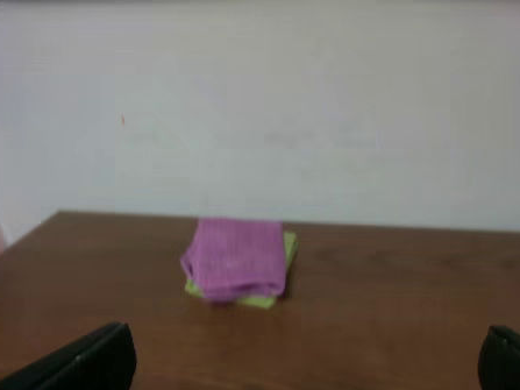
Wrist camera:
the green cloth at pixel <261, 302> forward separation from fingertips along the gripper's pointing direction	329 mm
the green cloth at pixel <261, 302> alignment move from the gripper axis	left: 58 mm, down: 260 mm
